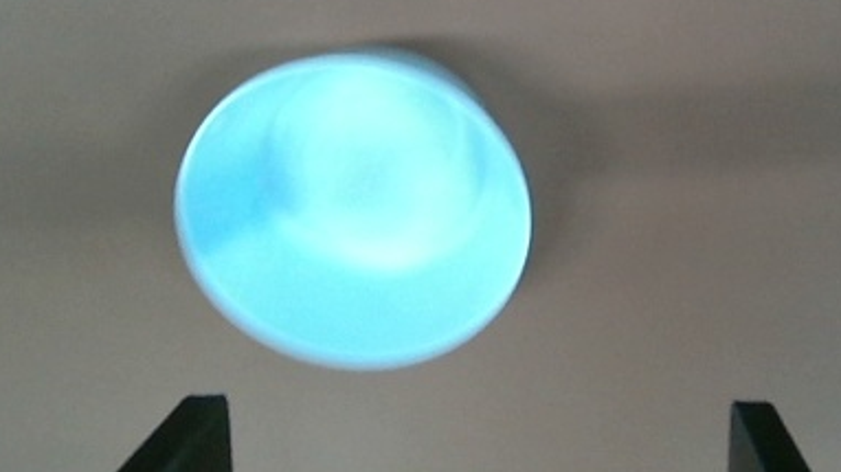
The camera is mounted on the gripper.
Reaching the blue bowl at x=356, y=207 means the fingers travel 61 mm left, 2 mm up and 174 mm forward.
